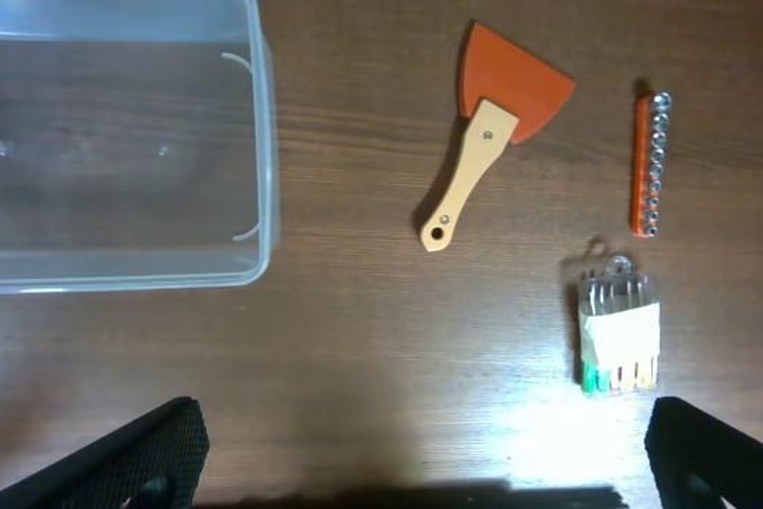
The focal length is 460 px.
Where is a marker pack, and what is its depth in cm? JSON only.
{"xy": [622, 332], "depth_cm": 39.5}
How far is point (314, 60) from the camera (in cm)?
36.7
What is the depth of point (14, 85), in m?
0.346
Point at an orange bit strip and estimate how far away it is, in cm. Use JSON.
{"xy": [650, 161], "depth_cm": 39.3}
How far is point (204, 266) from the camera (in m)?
0.379
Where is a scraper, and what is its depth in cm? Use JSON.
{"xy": [488, 142], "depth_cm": 37.4}
